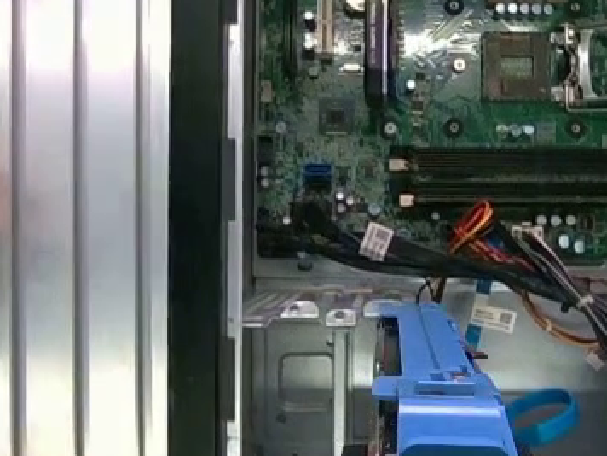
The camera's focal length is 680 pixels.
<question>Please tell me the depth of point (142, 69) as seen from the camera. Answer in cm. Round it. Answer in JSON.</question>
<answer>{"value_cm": 44}</answer>
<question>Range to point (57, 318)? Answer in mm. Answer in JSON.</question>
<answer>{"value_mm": 449}</answer>
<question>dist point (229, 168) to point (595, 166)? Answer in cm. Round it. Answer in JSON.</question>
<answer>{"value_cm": 24}</answer>
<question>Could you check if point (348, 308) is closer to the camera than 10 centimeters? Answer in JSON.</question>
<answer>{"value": false}</answer>
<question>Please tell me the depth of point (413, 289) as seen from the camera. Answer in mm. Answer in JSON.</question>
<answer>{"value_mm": 404}</answer>
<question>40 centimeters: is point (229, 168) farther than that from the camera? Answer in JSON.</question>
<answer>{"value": false}</answer>
